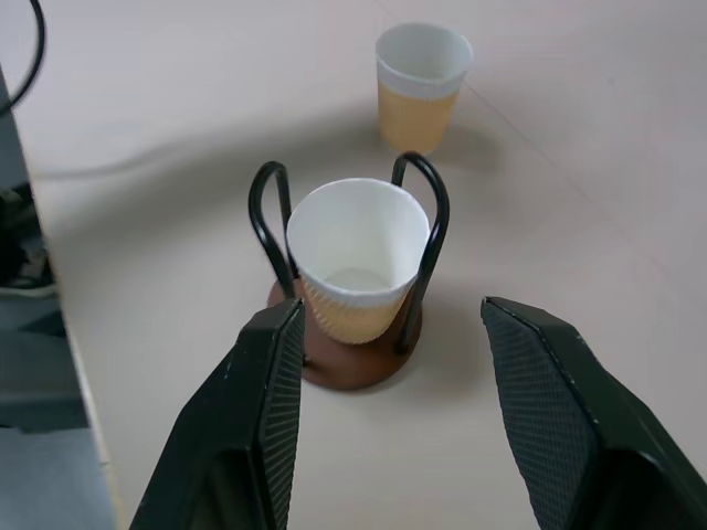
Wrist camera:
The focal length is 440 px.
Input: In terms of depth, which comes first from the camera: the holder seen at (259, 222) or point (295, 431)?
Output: point (295, 431)
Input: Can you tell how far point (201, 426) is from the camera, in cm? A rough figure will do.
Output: 6
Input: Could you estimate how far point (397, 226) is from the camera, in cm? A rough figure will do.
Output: 25
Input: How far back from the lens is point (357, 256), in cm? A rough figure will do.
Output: 29
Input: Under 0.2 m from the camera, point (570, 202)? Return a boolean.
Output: false
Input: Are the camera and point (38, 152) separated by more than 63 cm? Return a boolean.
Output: false
